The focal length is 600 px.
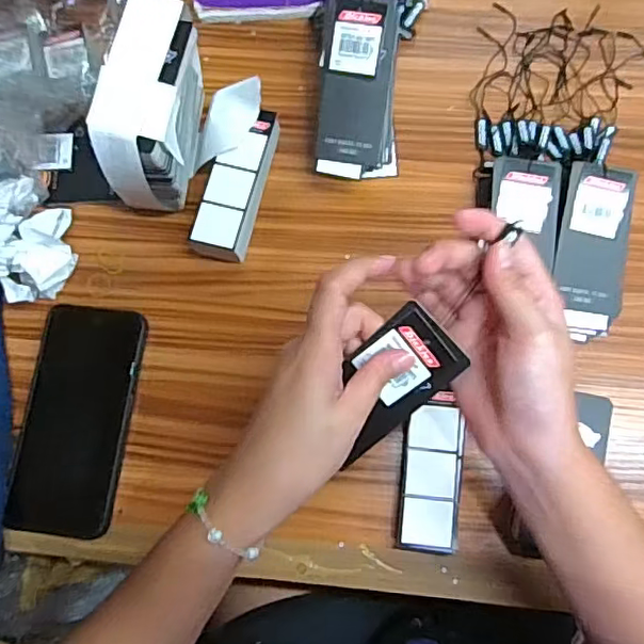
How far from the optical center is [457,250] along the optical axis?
313 millimetres

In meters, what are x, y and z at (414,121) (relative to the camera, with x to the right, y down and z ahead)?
(0.080, -0.169, 0.513)

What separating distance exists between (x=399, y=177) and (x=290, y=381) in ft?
0.852

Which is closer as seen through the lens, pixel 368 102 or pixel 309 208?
pixel 368 102

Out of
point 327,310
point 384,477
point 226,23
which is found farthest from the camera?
point 226,23

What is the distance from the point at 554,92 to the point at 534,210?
0.429 ft

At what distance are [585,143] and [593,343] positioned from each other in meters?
0.165

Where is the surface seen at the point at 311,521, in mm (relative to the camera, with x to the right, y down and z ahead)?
(-6, 148, 440)

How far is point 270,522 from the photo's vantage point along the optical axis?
30.3 cm

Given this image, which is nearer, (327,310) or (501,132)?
(327,310)

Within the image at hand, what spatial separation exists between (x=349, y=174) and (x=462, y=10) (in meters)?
0.199

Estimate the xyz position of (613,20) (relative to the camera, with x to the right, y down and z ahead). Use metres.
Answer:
(0.255, -0.260, 0.522)

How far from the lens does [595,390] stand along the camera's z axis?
0.448 m

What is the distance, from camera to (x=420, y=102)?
51.7 centimetres

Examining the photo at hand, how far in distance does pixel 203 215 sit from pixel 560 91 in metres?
0.317

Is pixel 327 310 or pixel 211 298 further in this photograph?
pixel 211 298

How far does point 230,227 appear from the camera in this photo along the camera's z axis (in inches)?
18.43

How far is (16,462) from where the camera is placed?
0.459 m

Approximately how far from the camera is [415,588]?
42.2cm

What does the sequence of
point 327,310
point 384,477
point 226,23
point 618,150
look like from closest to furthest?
1. point 327,310
2. point 384,477
3. point 618,150
4. point 226,23

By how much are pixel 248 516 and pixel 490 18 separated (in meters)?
0.470

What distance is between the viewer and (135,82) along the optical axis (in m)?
0.425

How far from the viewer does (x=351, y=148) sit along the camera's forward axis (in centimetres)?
46.8
